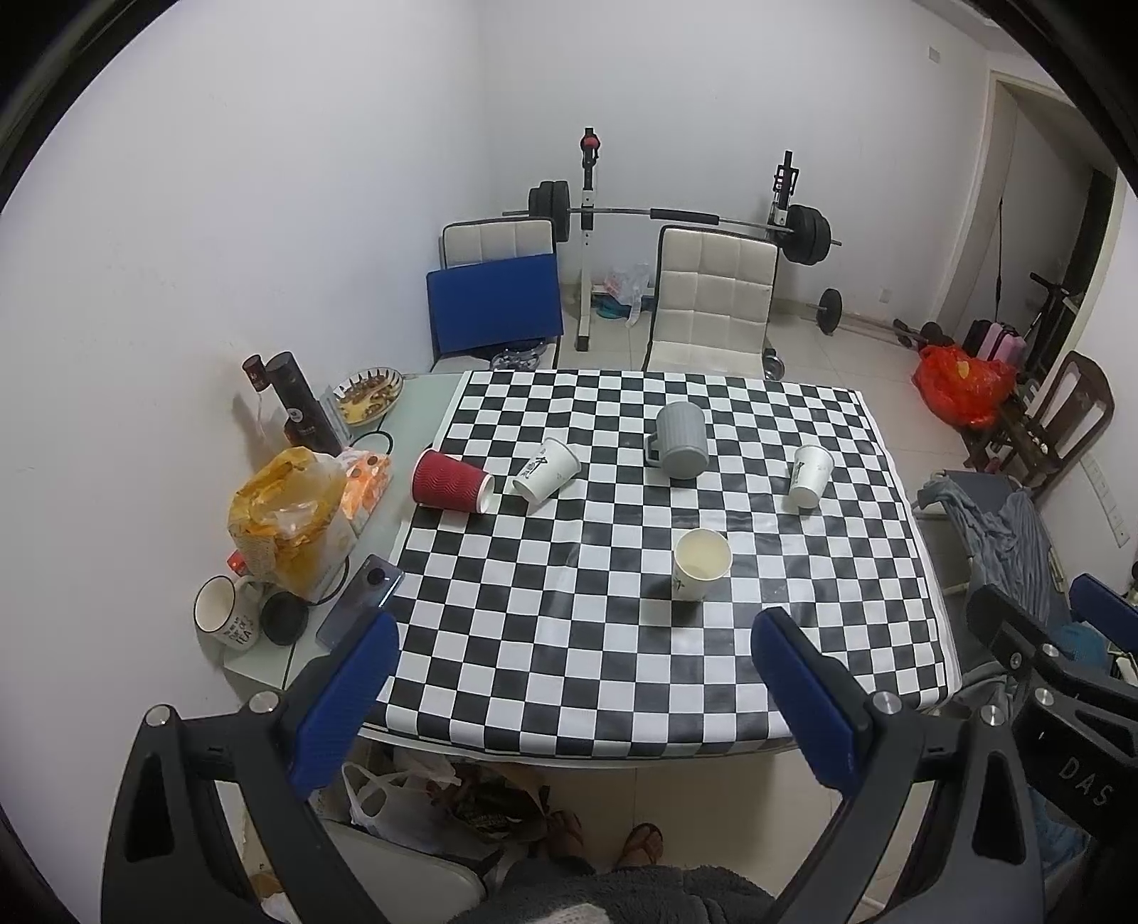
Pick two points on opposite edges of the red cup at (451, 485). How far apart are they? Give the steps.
Physical size ~ 7.7 cm
Endpoints: (446, 509), (457, 459)
Apparent size = sqrt((457 - 446)**2 + (509 - 459)**2) = 51 px
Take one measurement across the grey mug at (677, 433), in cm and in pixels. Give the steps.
Physical size ~ 12.7 cm
Endpoints: (677, 402), (677, 479)
Apparent size = 479 - 402 = 77 px
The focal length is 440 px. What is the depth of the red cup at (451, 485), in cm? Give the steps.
Depth = focal length * physical size / apparent size = 440 * 7.7 / 51 = 66.4 cm
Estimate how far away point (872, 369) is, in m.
2.13
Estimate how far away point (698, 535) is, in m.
0.54
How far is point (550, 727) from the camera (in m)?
0.47
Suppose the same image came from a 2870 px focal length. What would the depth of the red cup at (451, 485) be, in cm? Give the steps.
Depth = focal length * physical size / apparent size = 2870 * 7.7 / 51 = 433.3 cm
